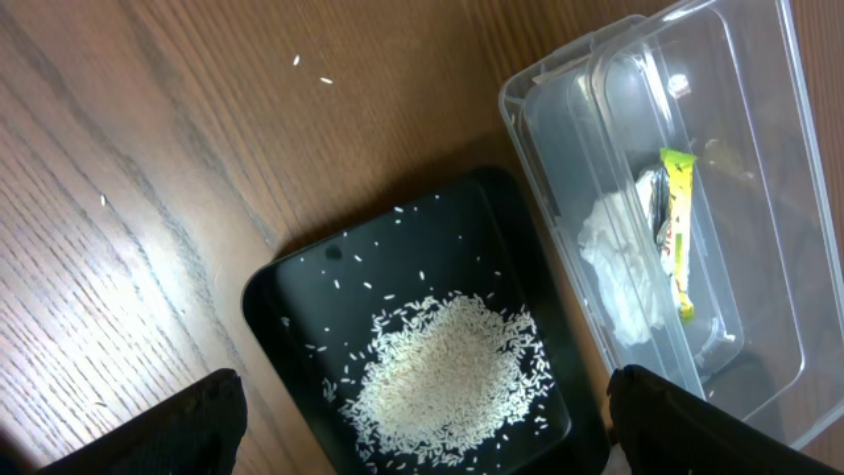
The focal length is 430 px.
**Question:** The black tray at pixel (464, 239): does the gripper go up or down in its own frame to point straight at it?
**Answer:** down

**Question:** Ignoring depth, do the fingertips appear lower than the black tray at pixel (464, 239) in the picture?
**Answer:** yes

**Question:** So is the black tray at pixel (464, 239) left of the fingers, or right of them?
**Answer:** right

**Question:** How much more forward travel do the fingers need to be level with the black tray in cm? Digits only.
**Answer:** 21.6

